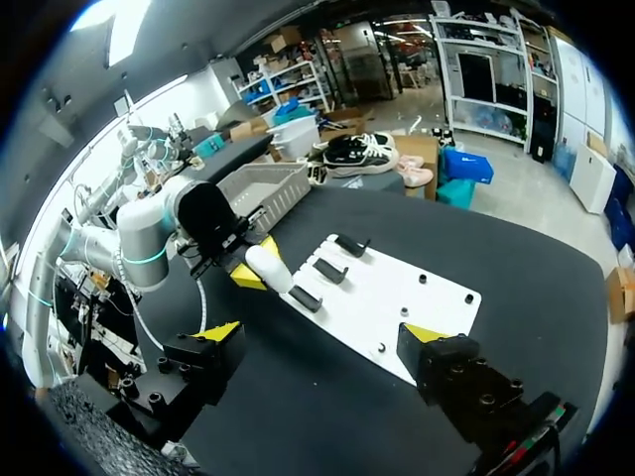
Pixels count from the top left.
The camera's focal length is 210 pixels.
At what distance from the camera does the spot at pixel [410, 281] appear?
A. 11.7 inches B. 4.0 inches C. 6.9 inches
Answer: A. 11.7 inches
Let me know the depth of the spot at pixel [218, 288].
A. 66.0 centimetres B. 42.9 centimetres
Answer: B. 42.9 centimetres
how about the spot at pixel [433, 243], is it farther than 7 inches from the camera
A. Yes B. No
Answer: A. Yes
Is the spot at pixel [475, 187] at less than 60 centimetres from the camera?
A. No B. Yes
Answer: A. No
